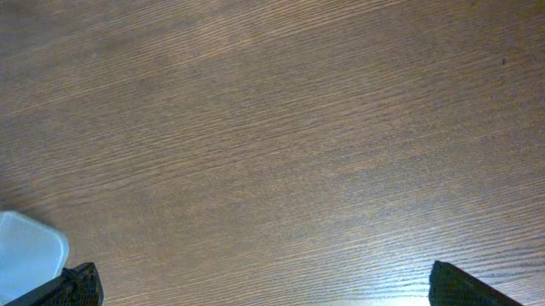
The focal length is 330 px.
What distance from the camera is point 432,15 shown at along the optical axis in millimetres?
314

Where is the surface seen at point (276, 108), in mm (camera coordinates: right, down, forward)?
(3, -42, 313)

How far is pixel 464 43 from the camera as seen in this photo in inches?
12.27

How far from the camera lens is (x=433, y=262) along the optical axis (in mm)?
301

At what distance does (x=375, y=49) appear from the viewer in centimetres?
31.4

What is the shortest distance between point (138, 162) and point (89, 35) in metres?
0.139

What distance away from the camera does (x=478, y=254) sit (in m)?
0.300

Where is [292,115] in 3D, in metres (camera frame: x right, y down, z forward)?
(0.019, -0.036, 0.312)

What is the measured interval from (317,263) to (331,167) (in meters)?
0.090

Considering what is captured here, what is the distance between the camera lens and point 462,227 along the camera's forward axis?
0.302 m

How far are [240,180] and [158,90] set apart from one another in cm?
12.0

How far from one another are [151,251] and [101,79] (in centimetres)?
17.8

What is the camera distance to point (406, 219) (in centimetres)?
30.4

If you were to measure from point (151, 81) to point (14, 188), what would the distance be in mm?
178

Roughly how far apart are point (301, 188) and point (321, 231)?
43mm

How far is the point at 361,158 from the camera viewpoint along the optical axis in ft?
1.011

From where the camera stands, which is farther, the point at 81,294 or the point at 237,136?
the point at 237,136

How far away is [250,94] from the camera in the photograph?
0.314m

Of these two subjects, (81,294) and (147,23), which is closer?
(81,294)

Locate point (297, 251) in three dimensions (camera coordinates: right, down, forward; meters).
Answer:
(0.023, 0.092, 0.305)

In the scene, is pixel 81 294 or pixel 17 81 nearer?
pixel 81 294
